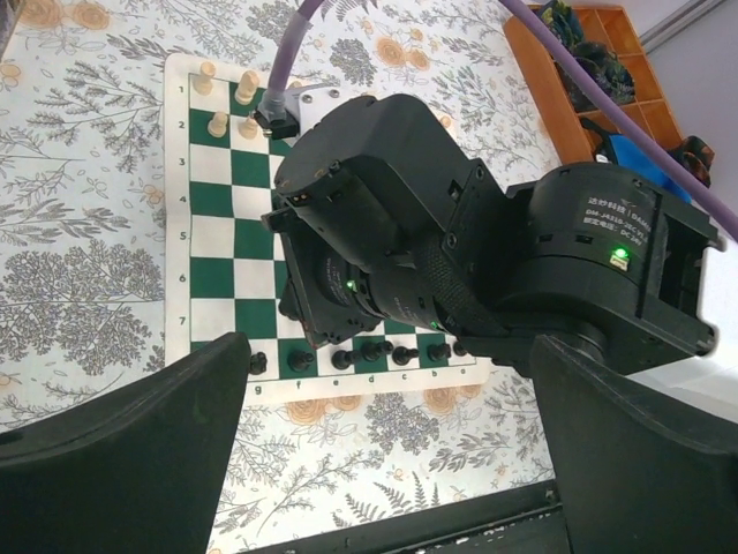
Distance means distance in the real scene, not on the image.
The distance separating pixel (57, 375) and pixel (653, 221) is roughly 0.402 meters.
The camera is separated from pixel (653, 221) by 0.186 meters.
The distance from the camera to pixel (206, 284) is 0.440 meters.
